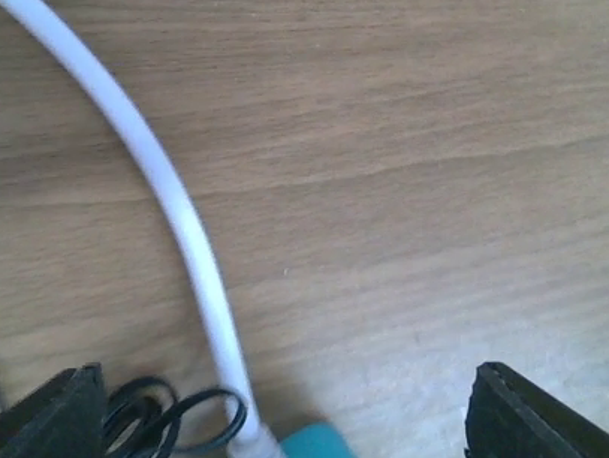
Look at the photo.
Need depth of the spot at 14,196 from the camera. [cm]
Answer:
It's 14.1 cm away.
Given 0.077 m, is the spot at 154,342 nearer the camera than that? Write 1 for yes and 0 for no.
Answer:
0
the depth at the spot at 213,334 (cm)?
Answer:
15.2 cm.
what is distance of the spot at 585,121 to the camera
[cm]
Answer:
The camera is 18.3 cm from the spot at 585,121.
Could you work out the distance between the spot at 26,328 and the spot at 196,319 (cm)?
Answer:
It's about 4.3 cm.
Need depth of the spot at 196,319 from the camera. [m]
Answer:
The spot at 196,319 sits about 0.158 m away.
